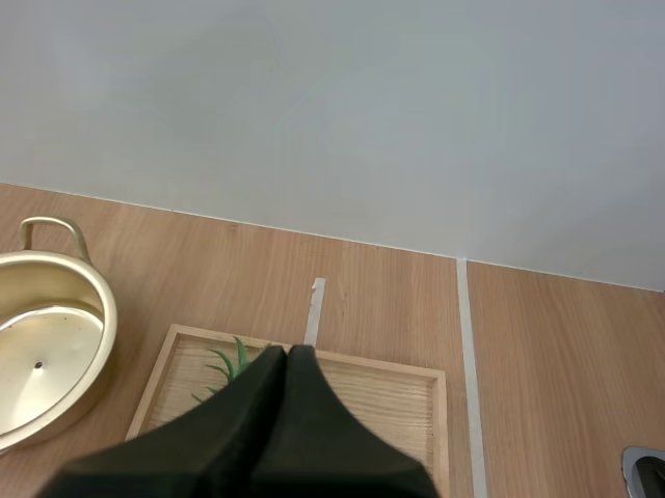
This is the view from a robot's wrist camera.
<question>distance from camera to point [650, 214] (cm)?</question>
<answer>38.8 centimetres.</answer>
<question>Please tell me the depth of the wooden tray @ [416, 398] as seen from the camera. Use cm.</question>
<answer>37.6 centimetres.</answer>
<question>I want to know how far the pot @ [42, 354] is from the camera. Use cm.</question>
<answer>36.4 centimetres.</answer>
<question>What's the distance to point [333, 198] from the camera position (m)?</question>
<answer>0.427 metres.</answer>
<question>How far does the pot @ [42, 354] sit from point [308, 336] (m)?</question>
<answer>0.245 metres.</answer>
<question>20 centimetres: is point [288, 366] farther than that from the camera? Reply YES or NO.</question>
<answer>NO.</answer>
